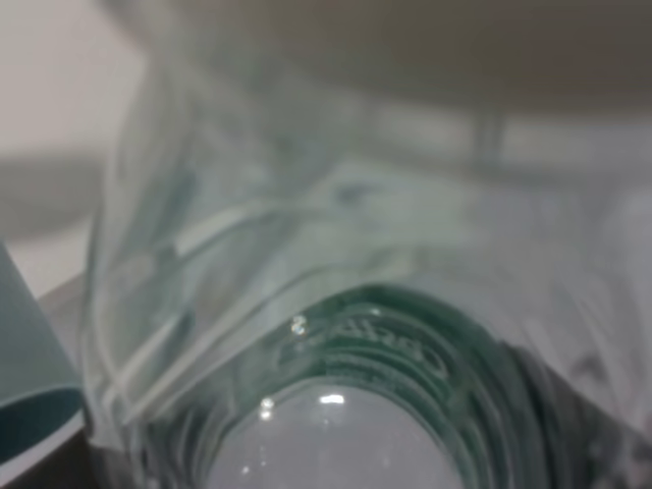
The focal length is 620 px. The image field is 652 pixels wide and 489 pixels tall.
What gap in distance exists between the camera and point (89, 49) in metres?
0.23

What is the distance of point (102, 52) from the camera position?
23.4 centimetres

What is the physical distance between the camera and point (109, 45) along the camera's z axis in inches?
9.22

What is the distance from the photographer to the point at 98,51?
232 millimetres

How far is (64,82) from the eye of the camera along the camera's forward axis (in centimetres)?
23.2

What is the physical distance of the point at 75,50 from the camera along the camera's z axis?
0.738 feet

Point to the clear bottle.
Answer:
[336, 305]

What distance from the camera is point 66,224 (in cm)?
30.0

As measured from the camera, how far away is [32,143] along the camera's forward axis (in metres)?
0.24
